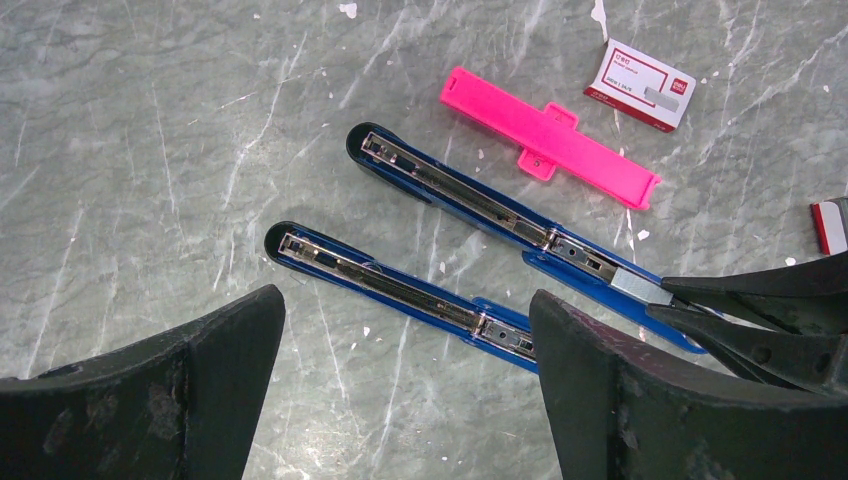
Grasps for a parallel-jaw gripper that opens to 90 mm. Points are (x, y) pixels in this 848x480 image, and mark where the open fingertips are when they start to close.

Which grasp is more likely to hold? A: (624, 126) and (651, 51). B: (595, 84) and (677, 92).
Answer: A

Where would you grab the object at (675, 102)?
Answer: [[620, 126], [652, 50]]

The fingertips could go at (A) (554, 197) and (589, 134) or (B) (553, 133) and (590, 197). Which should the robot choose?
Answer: A

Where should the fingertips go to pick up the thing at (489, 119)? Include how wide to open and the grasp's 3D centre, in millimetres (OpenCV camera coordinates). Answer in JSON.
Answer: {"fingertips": [[524, 190], [560, 114]], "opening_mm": 59, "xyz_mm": [83, -62, 297]}

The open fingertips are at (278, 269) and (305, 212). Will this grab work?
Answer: No

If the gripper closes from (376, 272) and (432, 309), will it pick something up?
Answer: No

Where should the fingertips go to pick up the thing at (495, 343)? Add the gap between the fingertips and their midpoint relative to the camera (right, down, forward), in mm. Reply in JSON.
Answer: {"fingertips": [[390, 321], [417, 259]], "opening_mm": 45, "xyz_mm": [-12, 32, 288]}

